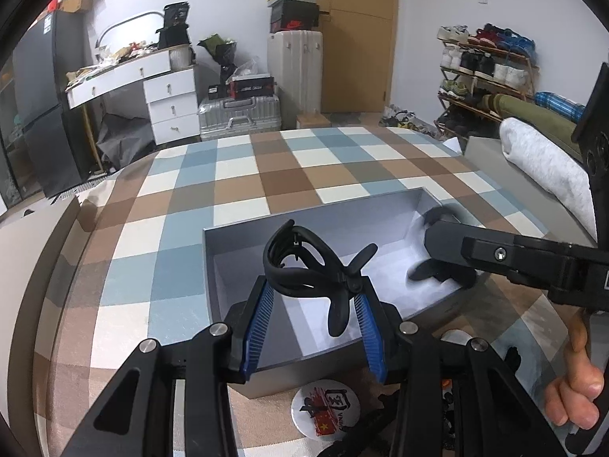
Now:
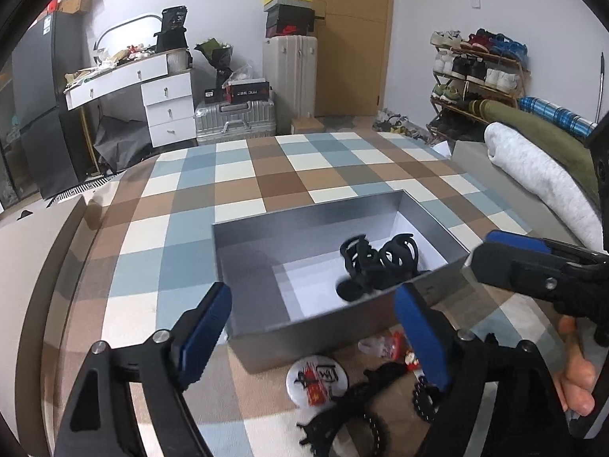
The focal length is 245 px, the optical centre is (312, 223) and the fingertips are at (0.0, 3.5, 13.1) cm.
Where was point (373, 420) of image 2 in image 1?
[387, 450]
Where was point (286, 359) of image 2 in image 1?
[291, 384]
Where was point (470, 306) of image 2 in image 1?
[491, 317]
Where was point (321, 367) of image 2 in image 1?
[331, 392]
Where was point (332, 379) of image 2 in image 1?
[343, 405]
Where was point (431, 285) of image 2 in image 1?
[457, 301]
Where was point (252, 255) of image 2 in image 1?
[253, 262]
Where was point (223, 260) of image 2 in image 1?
[218, 269]
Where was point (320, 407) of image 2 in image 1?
[329, 438]
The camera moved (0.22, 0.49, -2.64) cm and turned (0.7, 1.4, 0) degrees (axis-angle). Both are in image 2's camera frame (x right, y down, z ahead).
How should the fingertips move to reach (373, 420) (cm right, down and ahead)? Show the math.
In image 1: (387, 450)
Lens distortion: too large to triangulate
Depth ≈ 11.7 cm
Right of the camera ≈ 4.0 cm
Down from the camera ≈ 12.8 cm
From the fingertips = (right, down, depth) - fingertips = (4.0, 12.8, 11.7) - (0.0, 3.5, 13.1) = (4.0, 9.3, -1.4) cm
Between the fingers? no
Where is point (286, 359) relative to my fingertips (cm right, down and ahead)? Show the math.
In image 1: (291, 384)
Lens distortion: too large to triangulate
Depth ≈ 14.6 cm
Right of the camera ≈ -1.8 cm
Down from the camera ≈ 9.2 cm
From the fingertips = (right, down, depth) - fingertips = (-1.8, 9.2, 14.6) - (0.0, 3.5, 13.1) = (-1.8, 5.7, 1.5) cm
Between the fingers? no
